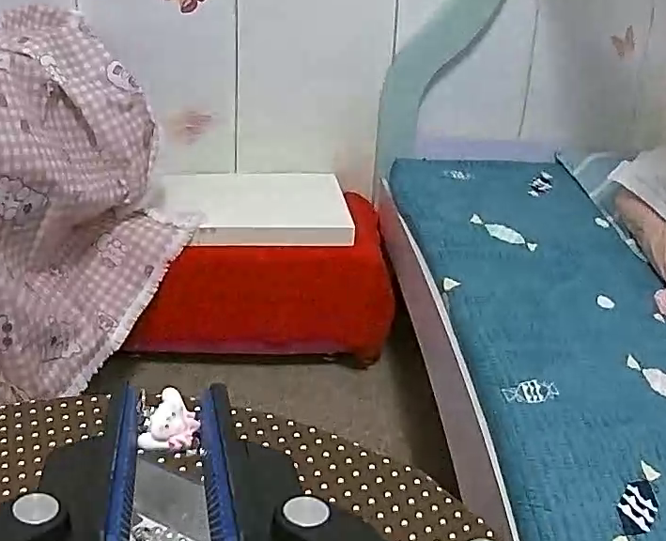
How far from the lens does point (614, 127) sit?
156.8 cm

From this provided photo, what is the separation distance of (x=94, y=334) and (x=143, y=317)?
214mm

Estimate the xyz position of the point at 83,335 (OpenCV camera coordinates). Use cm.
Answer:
(-48.2, 13.1, 105.1)

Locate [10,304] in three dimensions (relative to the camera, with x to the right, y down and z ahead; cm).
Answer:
(-50.0, 5.7, 80.7)

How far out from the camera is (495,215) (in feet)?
4.324

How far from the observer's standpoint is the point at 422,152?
5.058 ft

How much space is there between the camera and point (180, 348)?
135.7cm

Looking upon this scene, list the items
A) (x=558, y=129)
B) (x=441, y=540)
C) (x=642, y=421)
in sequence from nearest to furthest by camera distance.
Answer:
(x=441, y=540) → (x=642, y=421) → (x=558, y=129)

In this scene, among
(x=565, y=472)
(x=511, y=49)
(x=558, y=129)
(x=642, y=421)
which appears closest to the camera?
(x=565, y=472)

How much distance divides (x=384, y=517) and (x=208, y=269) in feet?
3.185

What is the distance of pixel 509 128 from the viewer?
153.8cm

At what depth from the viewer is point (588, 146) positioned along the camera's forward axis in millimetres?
1591

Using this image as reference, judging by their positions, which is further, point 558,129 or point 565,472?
point 558,129

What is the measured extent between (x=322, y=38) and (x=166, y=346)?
2.778 ft

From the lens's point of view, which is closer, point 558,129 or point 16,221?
point 16,221

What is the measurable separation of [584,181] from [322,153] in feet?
2.421

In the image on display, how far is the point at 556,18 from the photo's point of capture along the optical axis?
1387mm

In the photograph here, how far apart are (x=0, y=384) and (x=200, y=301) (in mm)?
543

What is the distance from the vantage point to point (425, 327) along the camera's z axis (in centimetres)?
114.7

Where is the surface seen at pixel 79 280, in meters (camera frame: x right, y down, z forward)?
(-0.521, 0.022, 1.118)

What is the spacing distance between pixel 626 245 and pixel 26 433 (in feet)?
4.295

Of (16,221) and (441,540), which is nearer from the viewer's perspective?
(441,540)

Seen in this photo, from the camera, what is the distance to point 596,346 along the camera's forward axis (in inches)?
37.69
